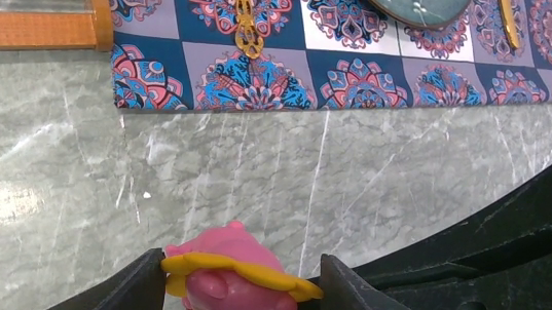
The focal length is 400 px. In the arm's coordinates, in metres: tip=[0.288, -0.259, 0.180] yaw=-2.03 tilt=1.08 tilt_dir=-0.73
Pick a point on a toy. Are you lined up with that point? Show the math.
Toy: pixel (234, 287)
Going straight down, the gripper lands at: (245, 261)
Gap right in the picture ≈ -0.006 m
Gap up in the picture ≈ -0.010 m
Picture right, in the arm's axes = (cos(yaw), sin(yaw)) = (cos(-2.03), sin(-2.03)) = (-0.443, -0.896)
Picture up, in the arm's axes = (-sin(yaw), cos(yaw)) = (0.896, -0.443)
Move = gap right × picture right + gap up × picture up = -0.006 × (-0.443, -0.896) + (-0.010) × (0.896, -0.443) = (-0.006, 0.010) m
Target = tip + move = (0.288, -0.259) + (-0.006, 0.010) = (0.282, -0.249) m
Length of the move = √((-0.006)² + 0.010²) = 0.012 m
Lined up (within 0.02 m)? 0.012 < 0.02, so yes
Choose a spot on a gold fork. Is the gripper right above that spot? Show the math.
Gold fork: pixel (248, 39)
Going straight down, the gripper lands at: (245, 261)
Gap right in the picture ≈ 0.066 m
Gap up in the picture ≈ 0.187 m
Picture right, in the arm's axes = (cos(yaw), sin(yaw)) = (cos(-2.03), sin(-2.03)) = (-0.443, -0.896)
Picture up, in the arm's axes = (-sin(yaw), cos(yaw)) = (0.896, -0.443)
Move = gap right × picture right + gap up × picture up = 0.066 × (-0.443, -0.896) + 0.187 × (0.896, -0.443) = (0.138, -0.142) m
Target = tip + move = (0.288, -0.259) + (0.138, -0.142) = (0.426, -0.401) m
Length of the move = √(0.138² + (-0.142)²) = 0.198 m
Lined up (within 0.02 m)? 0.198 ≥ 0.02, so no
